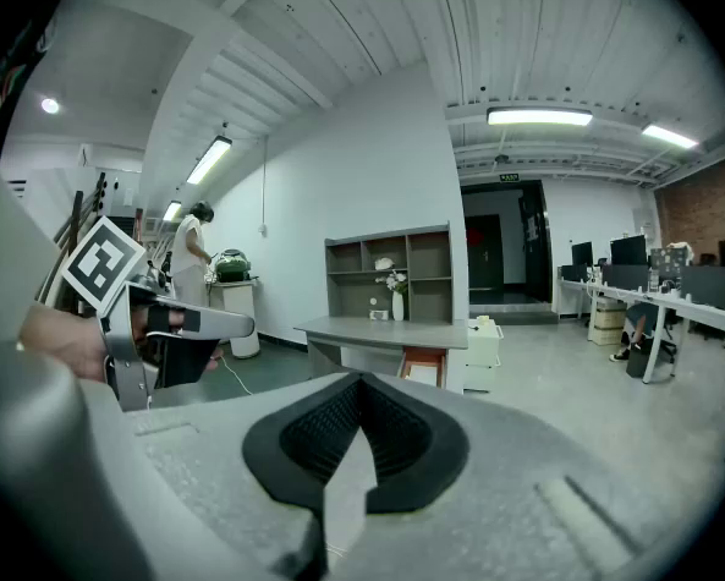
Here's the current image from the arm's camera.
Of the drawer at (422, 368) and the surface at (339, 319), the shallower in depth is the drawer at (422, 368).
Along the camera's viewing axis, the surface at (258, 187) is 189.5 cm out.
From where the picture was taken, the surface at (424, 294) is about 115.9 cm away.
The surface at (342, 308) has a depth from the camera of 147.4 cm.
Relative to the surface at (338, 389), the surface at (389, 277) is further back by 106.9 cm.
